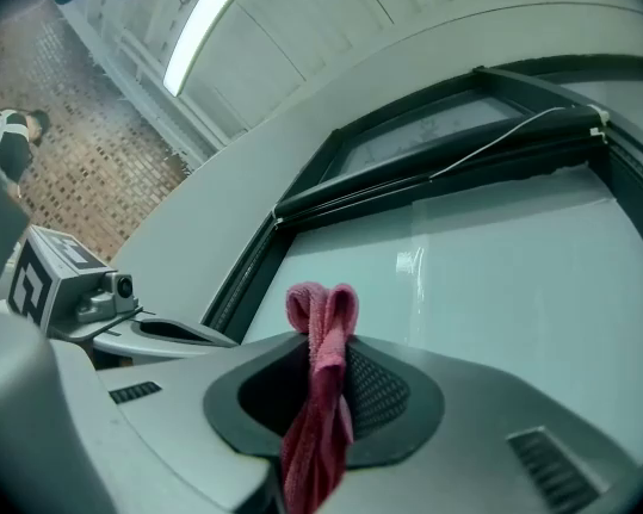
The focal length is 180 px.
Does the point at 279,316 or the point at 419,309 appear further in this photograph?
the point at 279,316

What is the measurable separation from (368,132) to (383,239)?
3.175ft

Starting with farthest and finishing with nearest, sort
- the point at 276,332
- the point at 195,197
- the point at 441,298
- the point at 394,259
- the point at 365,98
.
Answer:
1. the point at 365,98
2. the point at 195,197
3. the point at 276,332
4. the point at 394,259
5. the point at 441,298

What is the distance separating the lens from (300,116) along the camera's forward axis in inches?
33.91

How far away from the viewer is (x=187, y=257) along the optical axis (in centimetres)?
43.3

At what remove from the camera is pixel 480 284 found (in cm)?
19.0

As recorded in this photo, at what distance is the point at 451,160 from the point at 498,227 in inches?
5.46

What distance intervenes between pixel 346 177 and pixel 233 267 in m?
0.402

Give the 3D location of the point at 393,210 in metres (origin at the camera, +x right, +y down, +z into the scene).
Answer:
(0.168, -0.108, 0.397)

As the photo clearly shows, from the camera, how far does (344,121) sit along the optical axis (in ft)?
3.239

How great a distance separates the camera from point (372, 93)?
798 millimetres

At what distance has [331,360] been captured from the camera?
8.2cm

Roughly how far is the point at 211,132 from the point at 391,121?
1.512m

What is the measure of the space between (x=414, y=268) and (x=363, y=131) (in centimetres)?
109.7

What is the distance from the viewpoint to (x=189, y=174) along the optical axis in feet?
4.729

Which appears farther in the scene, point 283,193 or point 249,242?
point 283,193

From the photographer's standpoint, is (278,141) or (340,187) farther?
(278,141)

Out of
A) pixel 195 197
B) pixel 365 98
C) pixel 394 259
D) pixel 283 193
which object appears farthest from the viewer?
pixel 365 98

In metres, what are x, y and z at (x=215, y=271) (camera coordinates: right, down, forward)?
(-0.306, 0.044, 0.484)

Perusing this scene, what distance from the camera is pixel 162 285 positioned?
0.376m

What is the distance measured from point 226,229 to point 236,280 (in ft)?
0.577

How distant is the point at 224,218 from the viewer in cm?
52.3

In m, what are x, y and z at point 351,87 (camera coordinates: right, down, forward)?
(0.168, -1.000, 0.806)
